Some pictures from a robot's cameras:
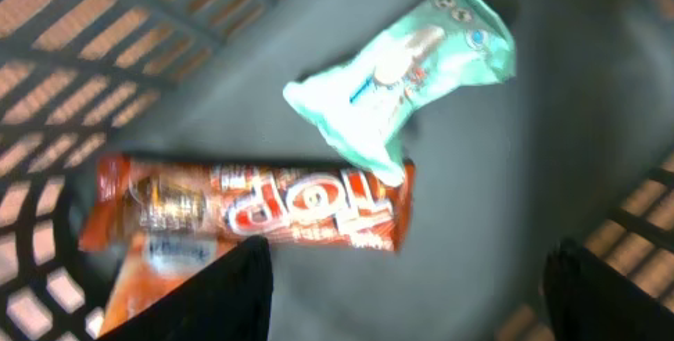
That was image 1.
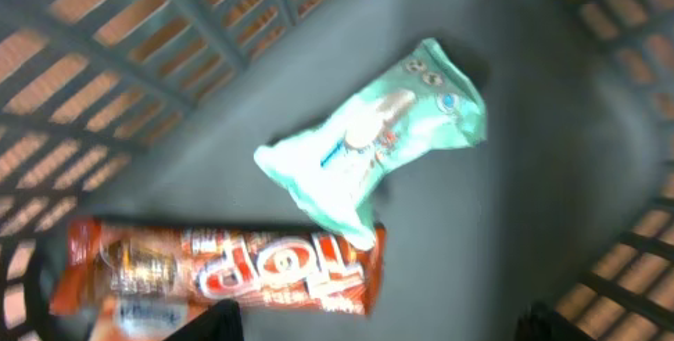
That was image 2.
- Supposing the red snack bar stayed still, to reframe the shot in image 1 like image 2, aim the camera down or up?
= up
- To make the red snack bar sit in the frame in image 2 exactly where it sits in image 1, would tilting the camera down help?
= yes
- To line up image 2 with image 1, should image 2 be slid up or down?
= up
